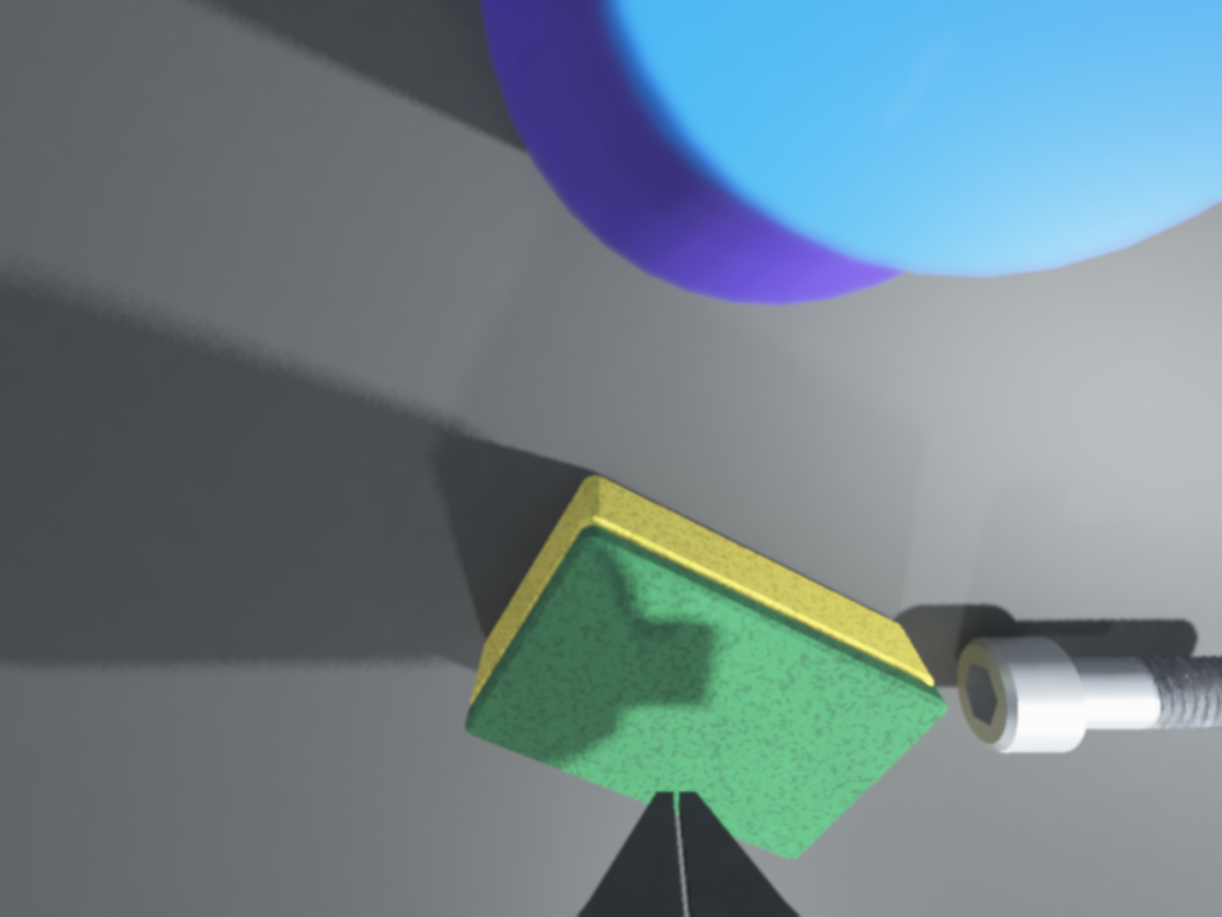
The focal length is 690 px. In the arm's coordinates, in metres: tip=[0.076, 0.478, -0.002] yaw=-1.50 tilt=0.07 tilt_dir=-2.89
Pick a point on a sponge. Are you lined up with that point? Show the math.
Sponge: pixel (698, 673)
Going straight down, the gripper lands at: (669, 737)
Gap right in the picture: about 0.005 m
Gap up in the picture: about 0.018 m
Picture right, in the arm's axes = (cos(yaw), sin(yaw)) = (cos(-1.50), sin(-1.50)) = (0.071, -0.997)
Picture up, in the arm's axes = (-sin(yaw), cos(yaw)) = (0.997, 0.071)
Move = gap right * picture right + gap up * picture up = 0.005 * (0.071, -0.997) + 0.018 * (0.997, 0.071) = (0.018, -0.004) m
Target = tip + move = (0.076, 0.478) + (0.018, -0.004) = (0.094, 0.474) m
Distance to move = sqrt(0.018^2 + (-0.004)^2) = 0.018 m
Lined up (within 0.02 m)? 0.018 < 0.02, so yes
